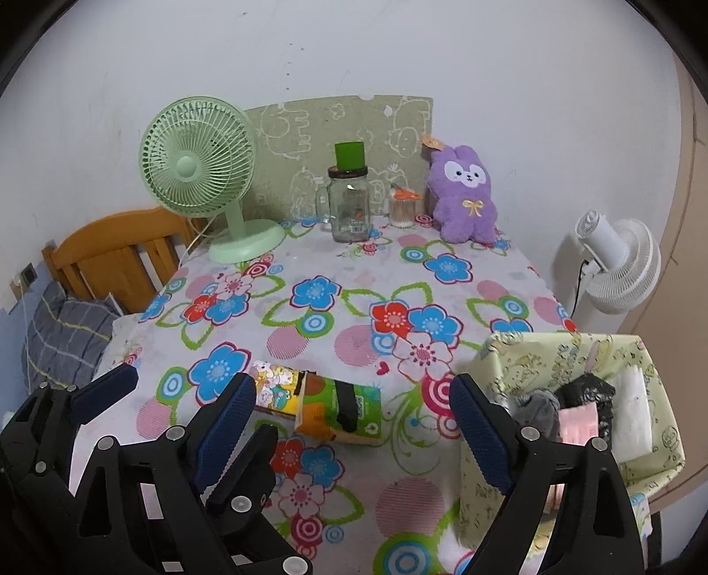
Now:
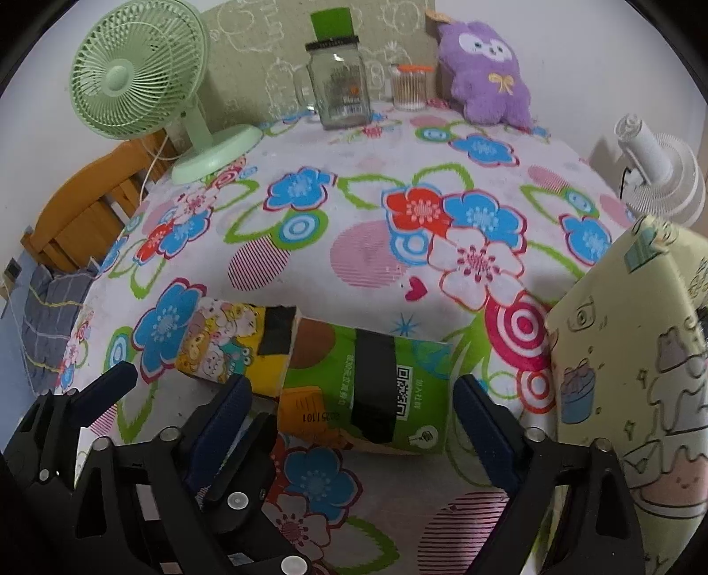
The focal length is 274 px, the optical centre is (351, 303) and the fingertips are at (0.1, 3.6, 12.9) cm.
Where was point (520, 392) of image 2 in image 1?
[438, 426]
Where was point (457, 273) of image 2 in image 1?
[409, 360]
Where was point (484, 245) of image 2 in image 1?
[429, 343]
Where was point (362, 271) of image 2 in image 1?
[352, 356]
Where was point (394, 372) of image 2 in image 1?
[354, 398]
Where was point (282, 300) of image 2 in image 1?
[306, 367]
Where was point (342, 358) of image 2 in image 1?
[330, 391]
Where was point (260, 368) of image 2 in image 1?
[295, 401]
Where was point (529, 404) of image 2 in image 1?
[444, 433]
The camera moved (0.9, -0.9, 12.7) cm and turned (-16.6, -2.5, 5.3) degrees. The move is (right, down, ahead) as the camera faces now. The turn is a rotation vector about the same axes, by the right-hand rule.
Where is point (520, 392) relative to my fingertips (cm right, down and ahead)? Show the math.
Match in image 1: (438, 426)
Lens distortion: too large to triangulate
Depth ≈ 12.0 cm
Right of the camera ≈ 9.0 cm
Down from the camera ≈ 4.7 cm
Offset = (right, down, depth) − fingertips = (9.0, 4.7, 12.0) − (0.1, 3.6, 12.9) = (8.9, 1.1, -0.9) cm
Is that point where the fingertips would close? no
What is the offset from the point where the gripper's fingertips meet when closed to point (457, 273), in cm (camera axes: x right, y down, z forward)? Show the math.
Match in image 1: (409, 360)
Lens distortion: too large to triangulate
Depth ≈ 16.7 cm
Right of the camera ≈ 6.9 cm
Down from the camera ≈ -1.9 cm
Offset = (right, down, depth) − fingertips = (6.9, -1.9, 16.7) − (0.1, 3.6, 12.9) = (6.8, -5.5, 3.8) cm
Is that point where the fingertips would close? no
